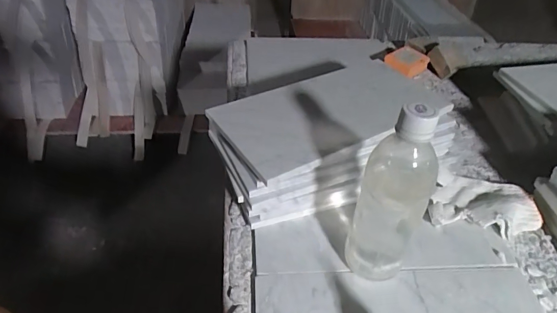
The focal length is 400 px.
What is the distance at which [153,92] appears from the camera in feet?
5.541

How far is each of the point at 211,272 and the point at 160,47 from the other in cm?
94.0

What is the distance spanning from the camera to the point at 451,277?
0.448 m

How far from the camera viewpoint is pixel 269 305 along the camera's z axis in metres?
0.404

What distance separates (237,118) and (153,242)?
123.7 centimetres

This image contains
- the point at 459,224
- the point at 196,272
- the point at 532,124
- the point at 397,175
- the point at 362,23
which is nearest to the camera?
the point at 397,175

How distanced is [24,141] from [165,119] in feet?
1.818

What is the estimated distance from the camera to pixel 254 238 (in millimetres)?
484

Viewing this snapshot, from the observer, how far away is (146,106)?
1688mm

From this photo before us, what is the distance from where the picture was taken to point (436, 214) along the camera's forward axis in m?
0.494

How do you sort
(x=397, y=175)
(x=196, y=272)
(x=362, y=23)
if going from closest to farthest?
(x=397, y=175), (x=196, y=272), (x=362, y=23)

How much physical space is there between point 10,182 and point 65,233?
37.6cm

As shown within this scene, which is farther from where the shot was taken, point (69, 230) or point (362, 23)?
point (362, 23)

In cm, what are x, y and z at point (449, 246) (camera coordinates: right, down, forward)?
(20.6, 10.9, 47.7)

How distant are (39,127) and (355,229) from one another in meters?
1.657

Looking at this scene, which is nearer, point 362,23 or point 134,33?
point 134,33

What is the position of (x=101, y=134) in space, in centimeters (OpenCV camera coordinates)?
(-74.4, -9.3, 166.3)

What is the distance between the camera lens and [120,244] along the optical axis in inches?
55.54

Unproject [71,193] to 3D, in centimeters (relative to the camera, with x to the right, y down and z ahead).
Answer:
(-83.7, 15.0, 160.4)

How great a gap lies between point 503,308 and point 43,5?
73.57 inches

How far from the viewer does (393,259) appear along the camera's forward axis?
1.360 ft

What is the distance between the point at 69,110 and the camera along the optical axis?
1681 mm

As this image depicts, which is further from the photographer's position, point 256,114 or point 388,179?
point 256,114
